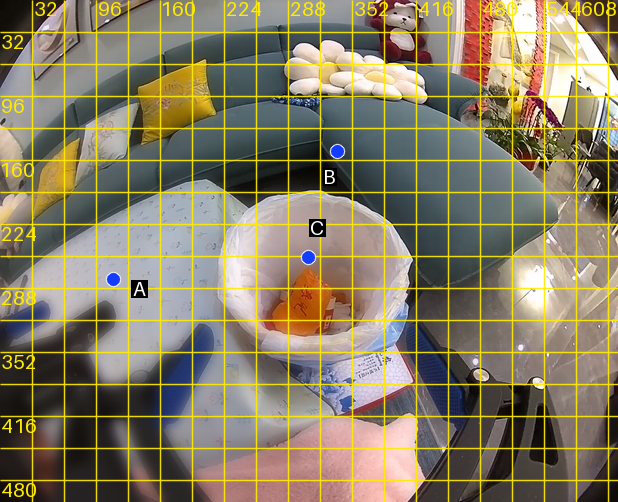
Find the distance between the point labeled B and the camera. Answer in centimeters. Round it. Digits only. 77
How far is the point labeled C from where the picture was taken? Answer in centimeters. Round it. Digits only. 46
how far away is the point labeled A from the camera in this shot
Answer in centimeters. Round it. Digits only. 34
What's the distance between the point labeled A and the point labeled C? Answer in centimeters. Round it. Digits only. 39
